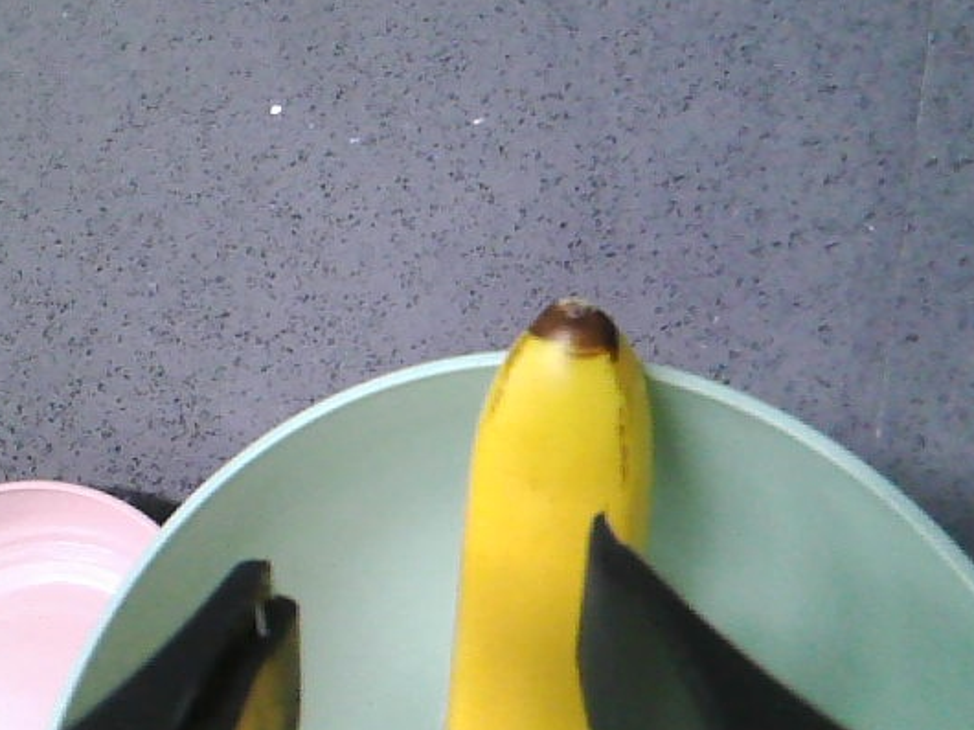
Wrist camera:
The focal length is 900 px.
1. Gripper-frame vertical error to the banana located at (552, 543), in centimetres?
down: 2.3cm
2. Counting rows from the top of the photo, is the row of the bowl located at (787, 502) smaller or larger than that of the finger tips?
smaller
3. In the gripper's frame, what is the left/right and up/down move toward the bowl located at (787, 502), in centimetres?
right: 7.4cm / down: 2.2cm
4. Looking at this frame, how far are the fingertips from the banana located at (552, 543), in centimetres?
6.6cm
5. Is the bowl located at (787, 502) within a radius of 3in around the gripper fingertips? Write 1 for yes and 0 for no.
0
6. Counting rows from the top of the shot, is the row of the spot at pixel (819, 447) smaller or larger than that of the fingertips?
smaller
